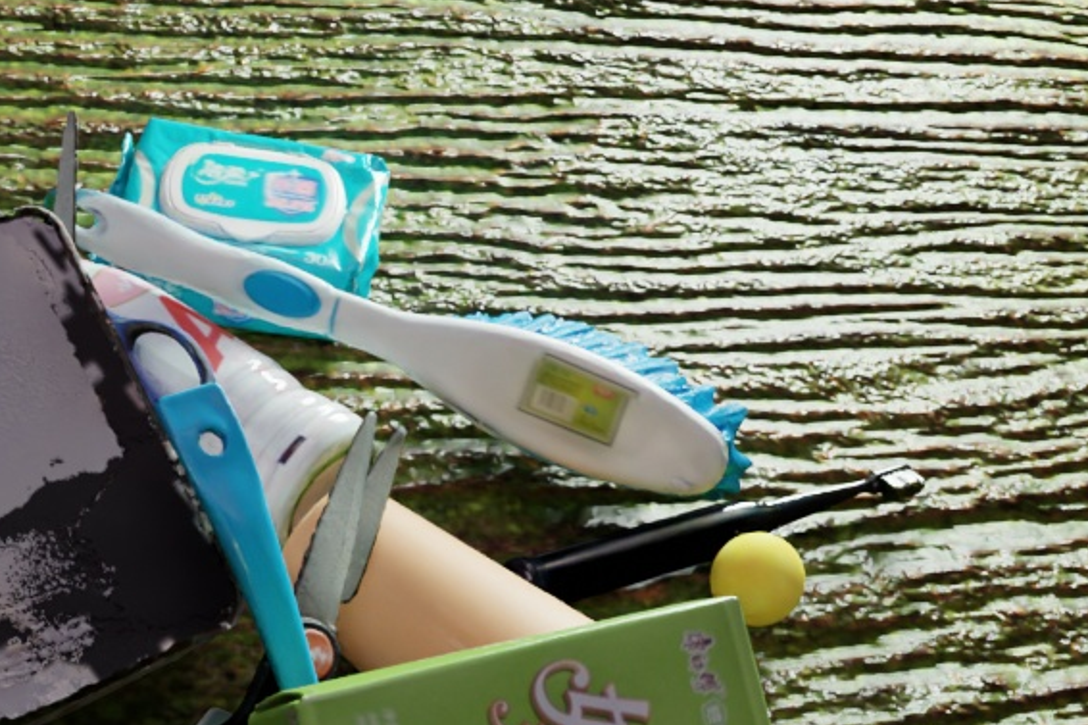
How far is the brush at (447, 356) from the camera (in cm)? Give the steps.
Edges: (77, 195), (746, 463)
Actual size across the line of sight: about 31.4 cm
Size in pixels = sqrt((746 - 77)^2 + (463 - 195)^2) = 721 px
Focal length: about 1760 px
Distance = focal length * actual size / size in pixels = 1760 * 31.4 / 721 = 76.6 cm
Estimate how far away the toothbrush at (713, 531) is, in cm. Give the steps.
Edges: (532, 584), (924, 477)
Actual size across the line of sight: about 17.9 cm
Size in pixels = sqrt((924 - 532)^2 + (584 - 477)^2) = 406 px
Distance = focal length * actual size / size in pixels = 1760 * 17.9 / 406 = 77.6 cm
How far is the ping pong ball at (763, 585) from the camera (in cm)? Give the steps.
Edges: (709, 580), (805, 580)
Actual size across the line of sight: about 4.1 cm
Size in pixels = 805 - 709 = 96 px
Distance = focal length * actual size / size in pixels = 1760 * 4.1 / 96 = 75.2 cm
